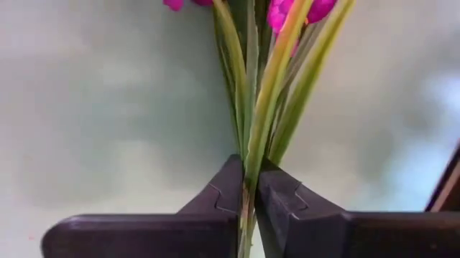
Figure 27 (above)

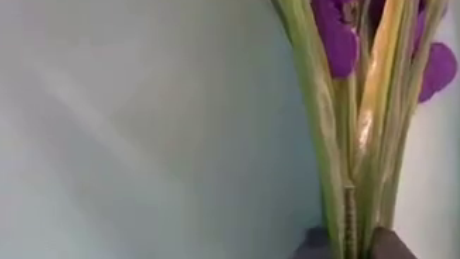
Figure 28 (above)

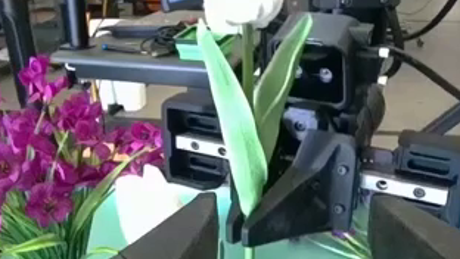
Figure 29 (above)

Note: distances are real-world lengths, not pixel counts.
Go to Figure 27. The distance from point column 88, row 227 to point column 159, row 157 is 8.2 centimetres.
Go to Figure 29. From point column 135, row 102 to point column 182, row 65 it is 241.0 centimetres.
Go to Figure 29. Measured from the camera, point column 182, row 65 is 107.1 centimetres away.
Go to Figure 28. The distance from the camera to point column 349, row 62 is 9.9 centimetres.
